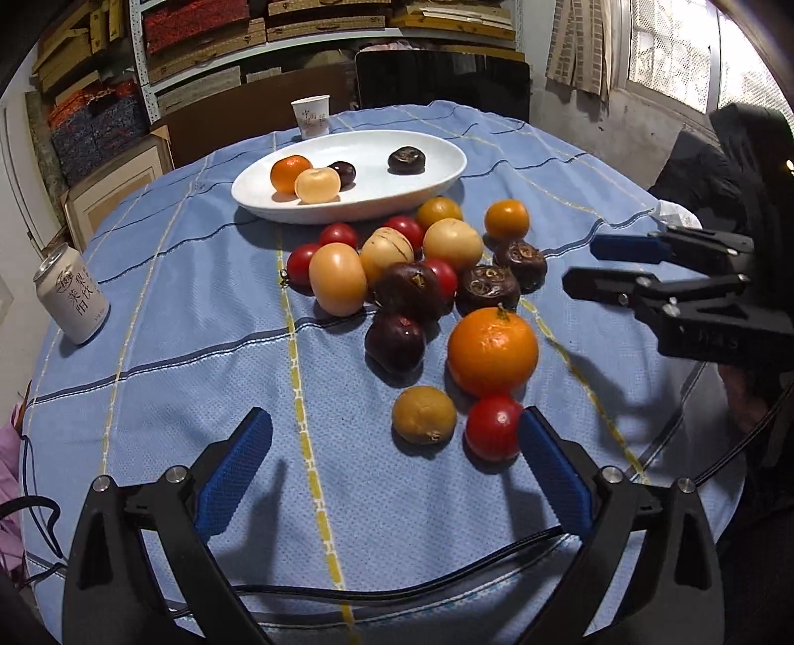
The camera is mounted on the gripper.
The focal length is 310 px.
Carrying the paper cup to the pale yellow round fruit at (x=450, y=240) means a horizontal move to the right in the frame.
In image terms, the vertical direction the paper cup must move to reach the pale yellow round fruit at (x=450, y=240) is down.
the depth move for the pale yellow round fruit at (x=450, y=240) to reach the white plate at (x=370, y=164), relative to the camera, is farther
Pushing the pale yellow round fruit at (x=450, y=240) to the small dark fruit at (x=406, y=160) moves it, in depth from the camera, farther
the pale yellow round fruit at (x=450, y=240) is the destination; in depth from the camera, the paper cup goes closer
